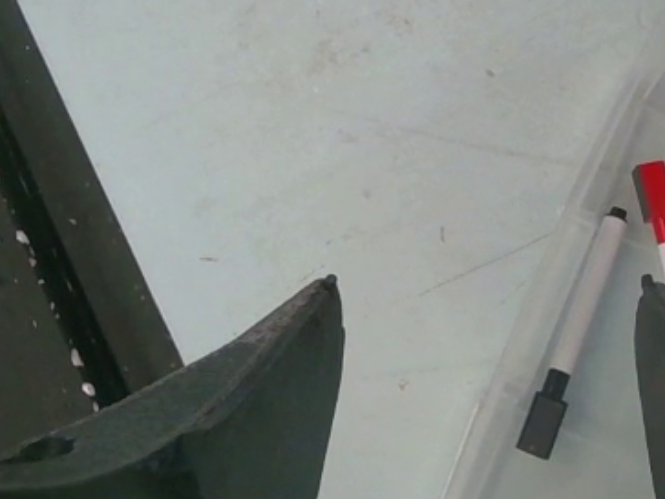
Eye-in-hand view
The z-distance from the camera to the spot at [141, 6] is 36.0 centimetres.
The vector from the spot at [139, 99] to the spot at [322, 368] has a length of 24.6 centimetres.
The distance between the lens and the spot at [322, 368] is 13.4 centimetres.
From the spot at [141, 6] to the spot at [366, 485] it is 22.4 centimetres.
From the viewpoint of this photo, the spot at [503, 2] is 34.6 centimetres away.
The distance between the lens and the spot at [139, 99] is 35.2 centimetres.
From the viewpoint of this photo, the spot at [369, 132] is 34.0 centimetres away.
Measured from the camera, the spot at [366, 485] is 31.3 centimetres away.
